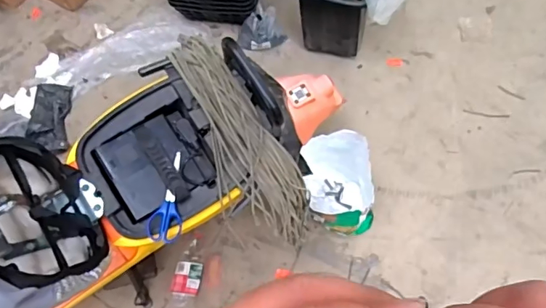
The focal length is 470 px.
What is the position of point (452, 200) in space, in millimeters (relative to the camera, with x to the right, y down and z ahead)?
(548, 143, 1430)

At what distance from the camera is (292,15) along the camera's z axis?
5.815 ft

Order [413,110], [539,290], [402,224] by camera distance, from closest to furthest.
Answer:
[539,290]
[402,224]
[413,110]

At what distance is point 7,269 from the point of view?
59.0 cm

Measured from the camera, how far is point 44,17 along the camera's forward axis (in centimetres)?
184.7

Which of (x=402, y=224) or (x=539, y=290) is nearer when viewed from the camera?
(x=539, y=290)

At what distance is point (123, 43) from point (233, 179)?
1.09m

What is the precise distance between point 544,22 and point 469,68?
0.38 m

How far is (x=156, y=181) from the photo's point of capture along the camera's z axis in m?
0.87

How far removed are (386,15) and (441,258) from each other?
738mm

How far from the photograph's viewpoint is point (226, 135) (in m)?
0.86

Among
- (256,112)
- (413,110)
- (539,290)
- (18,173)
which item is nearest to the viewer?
(539,290)

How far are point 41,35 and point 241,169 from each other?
136.3 centimetres

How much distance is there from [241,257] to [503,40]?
1.20m

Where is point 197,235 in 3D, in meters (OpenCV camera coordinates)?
(-0.227, 0.246, 1.413)

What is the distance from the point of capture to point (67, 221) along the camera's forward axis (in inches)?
29.10

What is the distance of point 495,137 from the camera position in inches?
59.49

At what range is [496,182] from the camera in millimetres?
1443

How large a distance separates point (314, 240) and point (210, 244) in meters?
0.31

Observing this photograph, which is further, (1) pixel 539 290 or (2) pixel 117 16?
(2) pixel 117 16

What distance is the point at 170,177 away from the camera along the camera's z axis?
33.98 inches

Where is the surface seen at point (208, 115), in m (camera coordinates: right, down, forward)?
(-0.120, -0.072, 0.874)

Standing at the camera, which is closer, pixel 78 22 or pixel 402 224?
pixel 402 224
